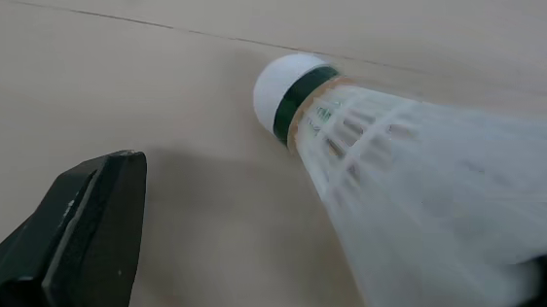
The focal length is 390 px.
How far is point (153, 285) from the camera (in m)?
0.090
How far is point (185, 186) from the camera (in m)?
0.102
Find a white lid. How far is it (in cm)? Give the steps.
Pixel: (286, 70)
Opposite edges: (257, 114), (305, 53)
Apparent size = sqrt((305 - 257)**2 + (114 - 53)**2) = 78 px
Actual size ~ 2.2 cm
Depth = focal length * actual size / apparent size = 390 * 2.2 / 78 = 11.0 cm
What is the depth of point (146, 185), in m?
0.102
